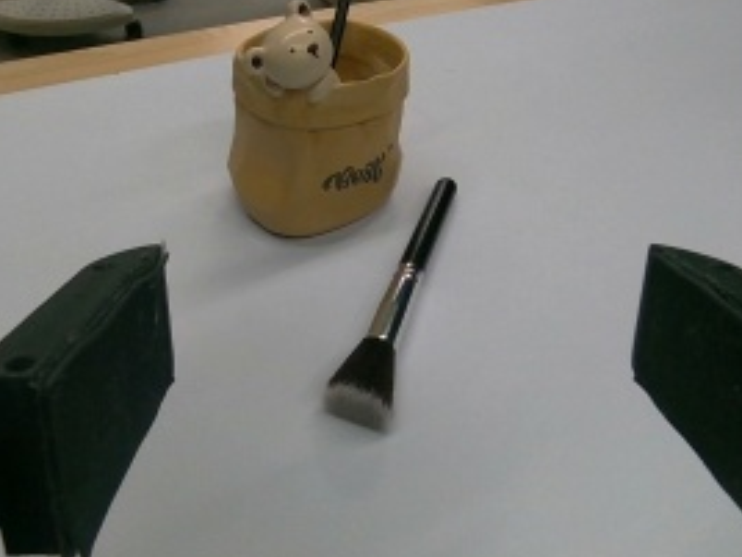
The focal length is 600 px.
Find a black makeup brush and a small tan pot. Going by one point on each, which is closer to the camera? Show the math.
Black makeup brush: at (358, 397), depth ≈ 20.7 cm
Small tan pot: at (314, 164), depth ≈ 25.8 cm
Depths: 20.7 < 25.8
Closer: black makeup brush
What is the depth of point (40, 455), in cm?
6.4
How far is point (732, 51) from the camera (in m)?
0.478
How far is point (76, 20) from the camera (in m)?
1.704
